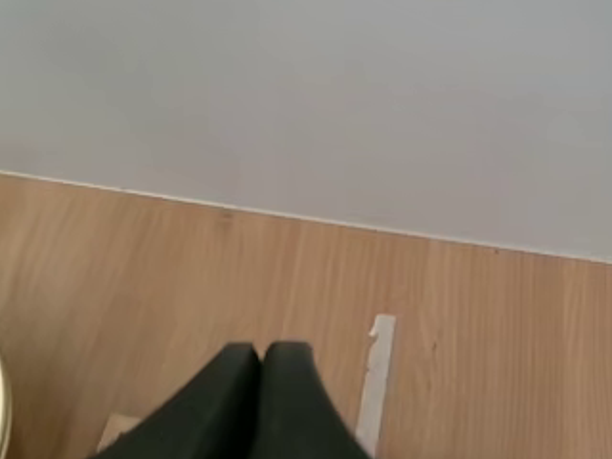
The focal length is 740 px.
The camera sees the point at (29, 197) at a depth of 0.50 m.
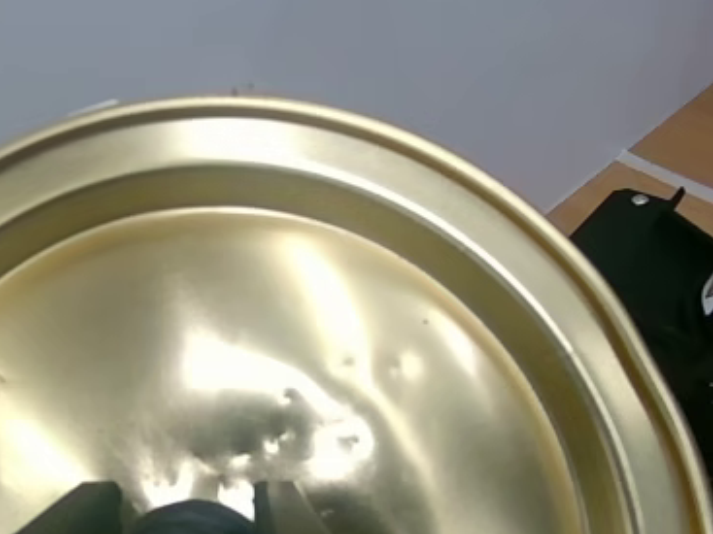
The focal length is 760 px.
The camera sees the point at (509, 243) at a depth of 0.14 m.
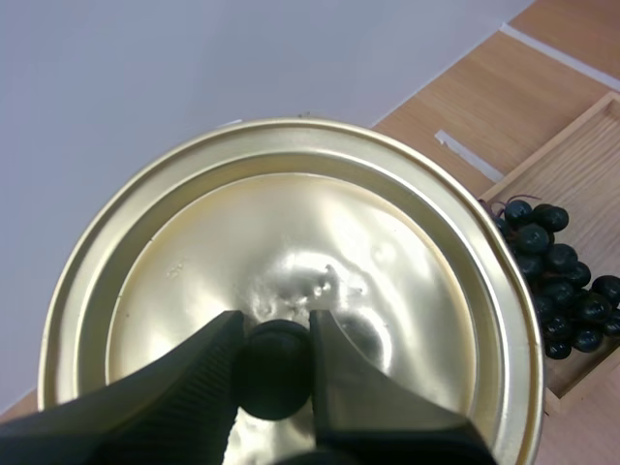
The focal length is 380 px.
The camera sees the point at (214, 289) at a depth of 0.15 m.
